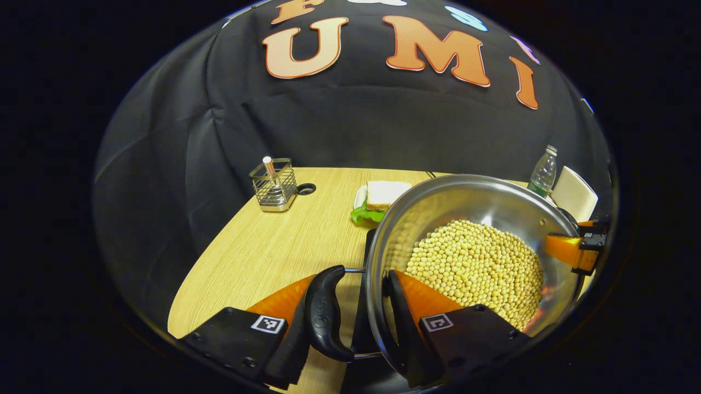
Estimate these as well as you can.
The Euclidean distance from the black handle located at (325, 314) to the sandwich located at (385, 194) measures 32 centimetres.
Along the optical axis, the sandwich located at (385, 194) is offset behind the black handle located at (325, 314) by 30 centimetres.
The distance between the lens and the surface at (224, 216) is 54 centimetres.
Relative to the camera, the steel pot located at (471, 202) sits at a depth of 20 centimetres.
